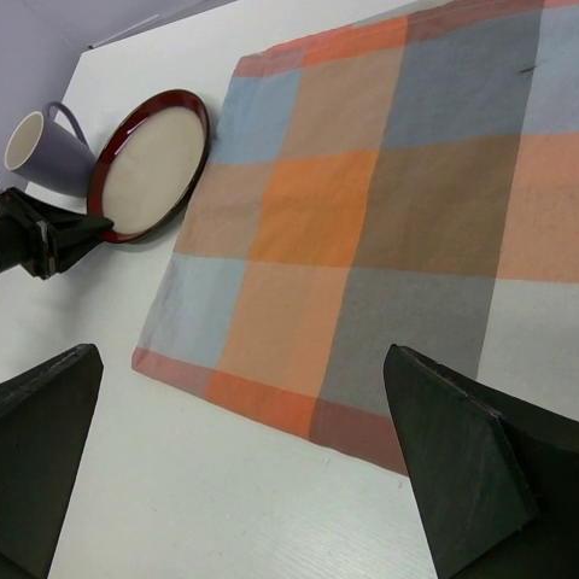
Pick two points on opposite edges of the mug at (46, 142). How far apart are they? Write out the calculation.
True size ~ 10.7 cm
Endpoints: (14, 130), (94, 161)
Size in the image = sqrt((94 - 14)**2 + (161 - 130)**2) = 86 px
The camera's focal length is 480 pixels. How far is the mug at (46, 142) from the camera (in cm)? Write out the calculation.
Distance = focal length * true size / size in the image = 480 * 10.7 / 86 = 59.7 cm
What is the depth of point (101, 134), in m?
0.69
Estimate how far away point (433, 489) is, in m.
0.11
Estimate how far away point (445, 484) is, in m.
0.10
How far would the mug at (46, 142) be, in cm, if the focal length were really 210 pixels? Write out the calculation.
Distance = focal length * true size / size in the image = 210 * 10.7 / 86 = 26.1 cm
